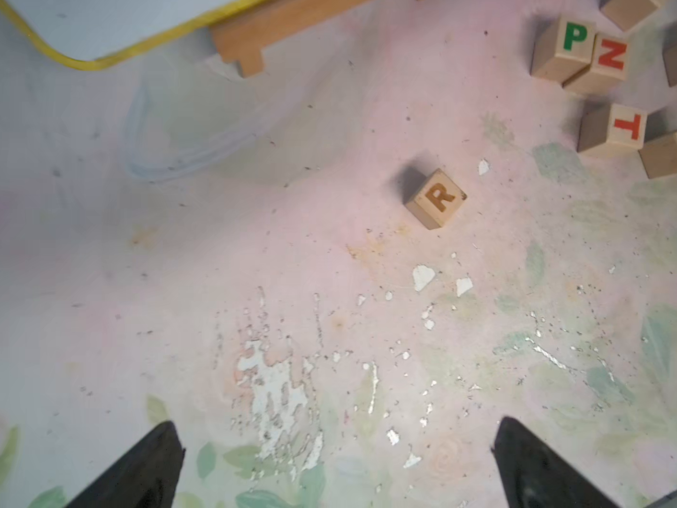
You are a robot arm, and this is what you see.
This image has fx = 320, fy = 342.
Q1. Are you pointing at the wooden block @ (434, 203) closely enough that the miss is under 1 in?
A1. Nope.

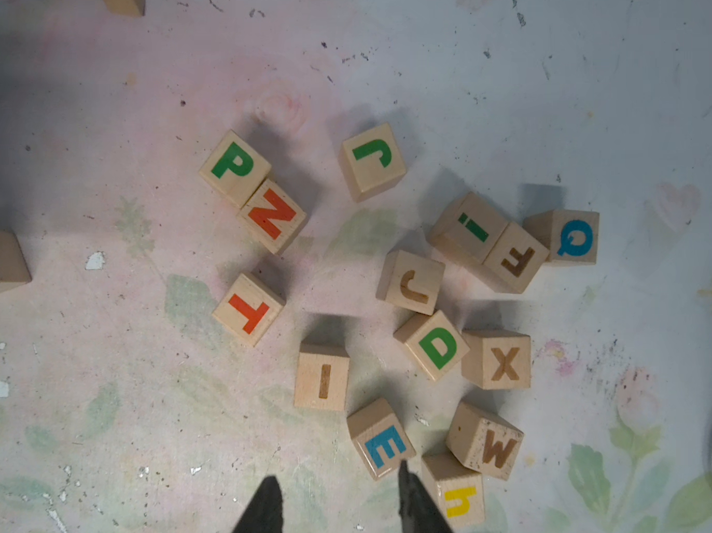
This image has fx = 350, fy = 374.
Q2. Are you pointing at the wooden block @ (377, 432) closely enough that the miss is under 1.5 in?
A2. Nope.

